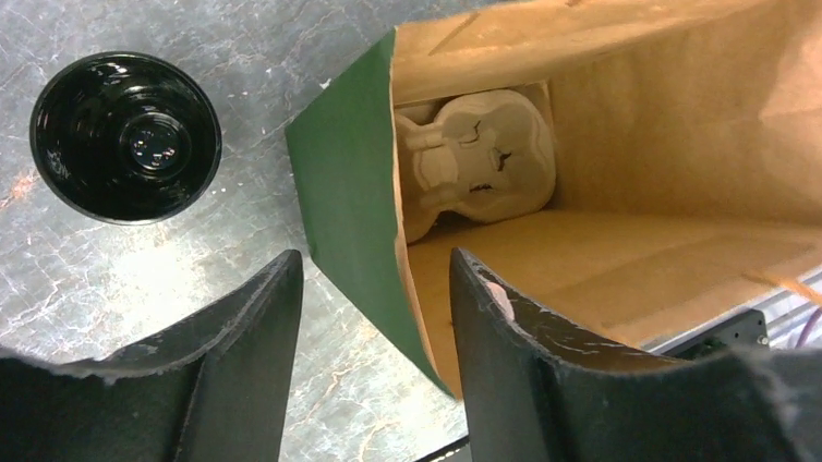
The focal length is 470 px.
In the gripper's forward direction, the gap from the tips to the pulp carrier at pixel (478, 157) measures 19.9 cm.
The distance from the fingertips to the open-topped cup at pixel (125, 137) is 25.0 cm.
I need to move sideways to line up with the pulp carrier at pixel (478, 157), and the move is 8.5 cm right.
